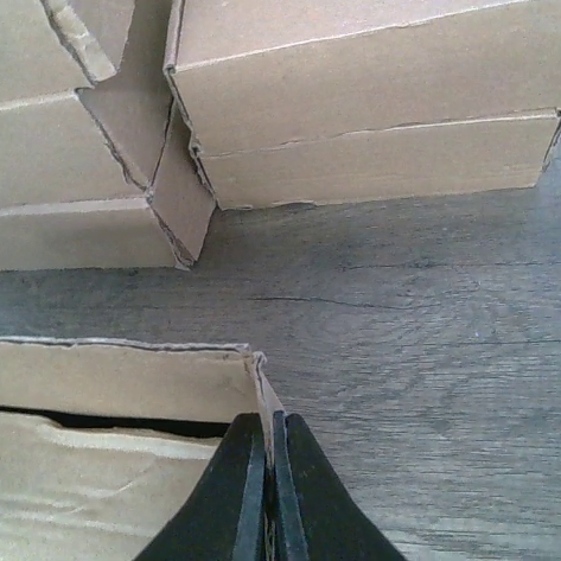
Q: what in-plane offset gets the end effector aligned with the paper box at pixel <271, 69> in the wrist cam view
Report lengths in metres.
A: right by 0.001, then up by 0.068
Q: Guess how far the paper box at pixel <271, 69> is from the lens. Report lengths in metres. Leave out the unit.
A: 0.198
